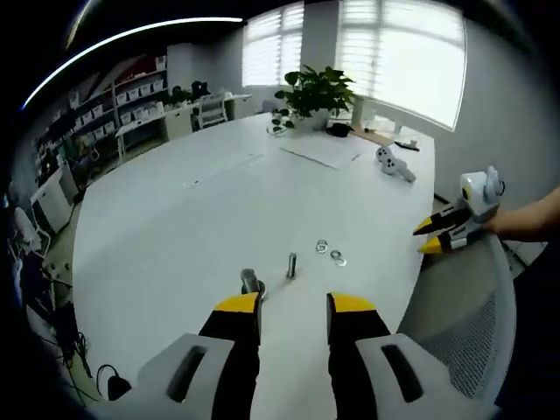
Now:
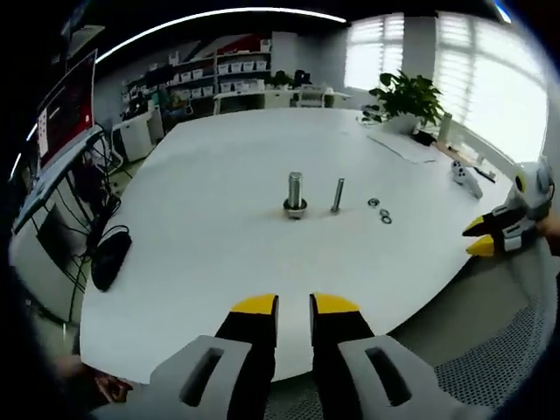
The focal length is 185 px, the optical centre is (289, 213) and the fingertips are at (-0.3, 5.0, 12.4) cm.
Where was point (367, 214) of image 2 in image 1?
[320, 265]
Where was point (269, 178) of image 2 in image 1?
[207, 252]
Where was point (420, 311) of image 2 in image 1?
[402, 322]
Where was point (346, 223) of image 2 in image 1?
[306, 286]
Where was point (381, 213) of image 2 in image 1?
[333, 256]
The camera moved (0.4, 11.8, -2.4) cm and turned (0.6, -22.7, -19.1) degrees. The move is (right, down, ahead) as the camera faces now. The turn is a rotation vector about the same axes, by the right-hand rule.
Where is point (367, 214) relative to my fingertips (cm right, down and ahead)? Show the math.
Match in image 1: (320, 265)
Lens distortion: small
With the camera's turn undone = (320, 265) rotated by (-0.6, 22.7, 19.1) degrees = (380, 296)
Shift in y = 296 - 214 = 82 px
Pixels from centre = 296 - 213 = 83 px
Depth = (focal length · move down - pixels from centre · move ahead) / shift = (185 · 11.8 - 83 · (-2.4)) / 82 = (2183 - (-199.2)) / 82 = 2382.2 / 82 = 29.1 cm
Right of the camera ≈ 12.9 cm
Down from the camera ≈ 0.2 cm
From the fingertips = (right, down, depth) - fingertips = (12.9, 0.2, 29.1) - (-0.3, 5.0, 12.4) = (13.2, -4.8, 16.7) cm
Is that point where the fingertips would close? no
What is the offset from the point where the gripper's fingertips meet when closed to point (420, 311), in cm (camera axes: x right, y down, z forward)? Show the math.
Match in image 1: (402, 322)
Lens distortion: too large to triangulate
Depth by eye ≈ 16.0 cm
Right of the camera ≈ 16.0 cm
Down from the camera ≈ 12.1 cm
From the fingertips = (right, down, depth) - fingertips = (16.0, 12.1, 16.0) - (-0.3, 5.0, 12.4) = (16.3, 7.1, 3.6) cm
Is that point where the fingertips would close? no
